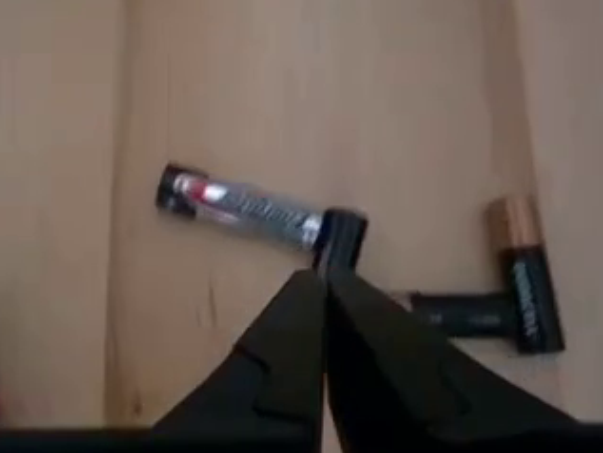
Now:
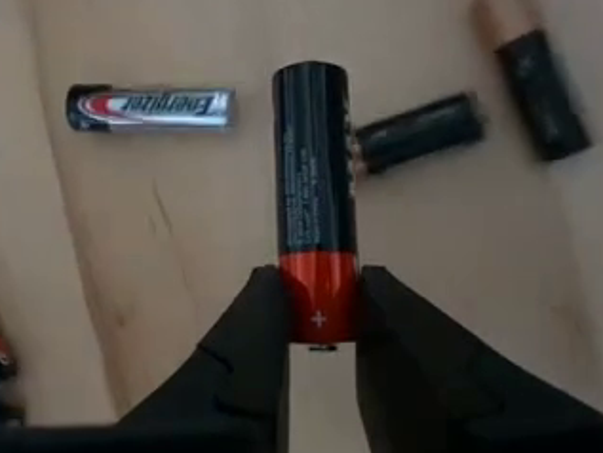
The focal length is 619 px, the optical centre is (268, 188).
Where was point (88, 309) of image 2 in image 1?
[103, 388]
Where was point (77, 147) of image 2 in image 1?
[137, 221]
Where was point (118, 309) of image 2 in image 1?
[137, 395]
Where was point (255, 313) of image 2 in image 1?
on the gripper
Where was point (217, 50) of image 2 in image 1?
[299, 173]
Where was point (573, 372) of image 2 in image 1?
out of view
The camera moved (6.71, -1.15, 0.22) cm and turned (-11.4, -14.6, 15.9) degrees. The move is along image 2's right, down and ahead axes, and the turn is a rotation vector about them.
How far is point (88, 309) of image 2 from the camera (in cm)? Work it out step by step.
Match in image 1: (103, 388)
Lens distortion: small
With the camera's turn undone = (103, 388) rotated by (11.4, 14.6, -15.9) degrees = (307, 270)
Parallax in x = 307 - 88 = 219 px
Pixels from centre = 307 - 268 = 39 px
Depth = (focal length × move right - pixels from centre × move ahead) / parallax = (619 × 6.71 - 39 × 0.22) / 219 = (4153.49 - 8.58) / 219 = 4144.91 / 219 = 18.9 cm
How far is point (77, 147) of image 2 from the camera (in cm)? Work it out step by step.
Match in image 1: (137, 221)
Lens distortion: small
With the camera's turn undone = (137, 221) rotated by (11.4, 14.6, -15.9) degrees = (292, 111)
Parallax in x = 292 - 77 = 215 px
Pixels from centre = 292 - 268 = 24 px
Depth = (focal length × move right - pixels from centre × move ahead) / parallax = (619 × 6.71 - 24 × 0.22) / 215 = (4153.49 - 5.28) / 215 = 4148.21 / 215 = 19.3 cm
